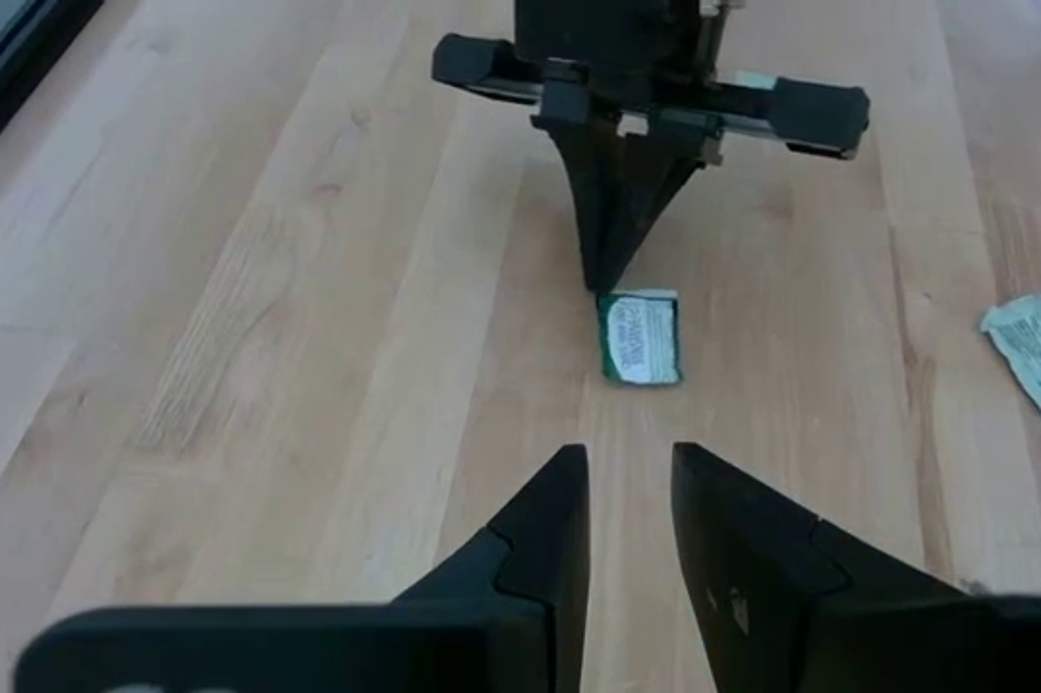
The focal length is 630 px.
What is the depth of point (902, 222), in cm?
31.2
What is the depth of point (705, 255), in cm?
30.4
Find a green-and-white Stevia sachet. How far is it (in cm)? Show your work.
Position in the image: (636, 311)
Edges: (601, 340), (676, 336)
Apparent size = √((676 - 601)² + (340 - 336)²) = 75 px
True size ≈ 3.3 cm
Depth = focal length × true size / apparent size = 630 × 3.3 / 75 = 27.7 cm
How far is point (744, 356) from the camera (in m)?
0.278
